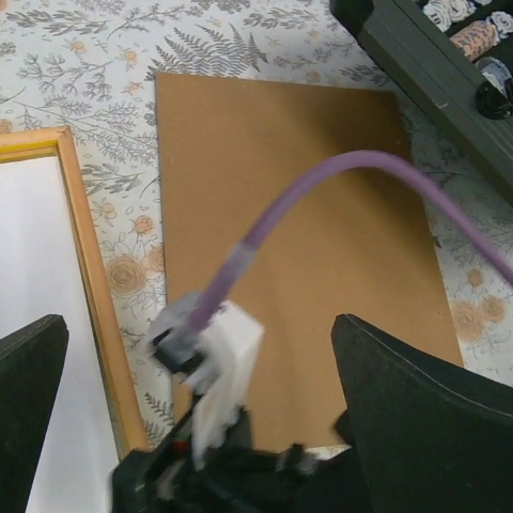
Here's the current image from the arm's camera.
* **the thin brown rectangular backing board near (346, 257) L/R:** right
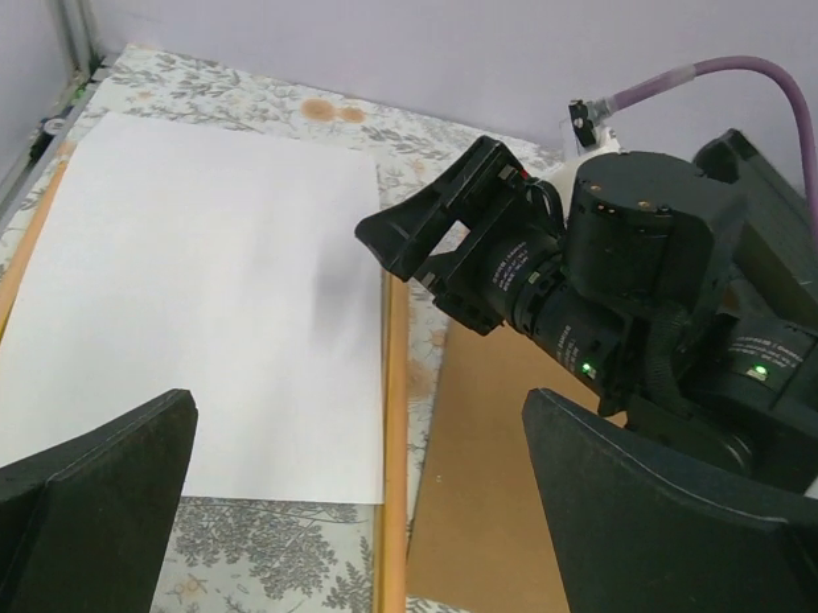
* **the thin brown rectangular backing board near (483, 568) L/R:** right
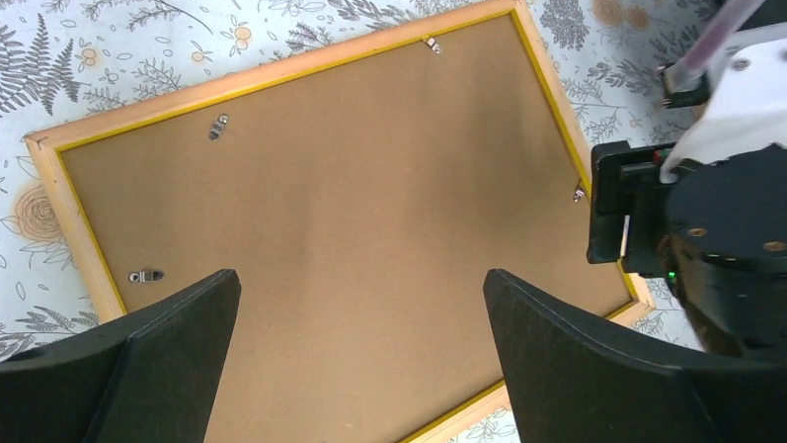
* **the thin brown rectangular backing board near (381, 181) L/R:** right
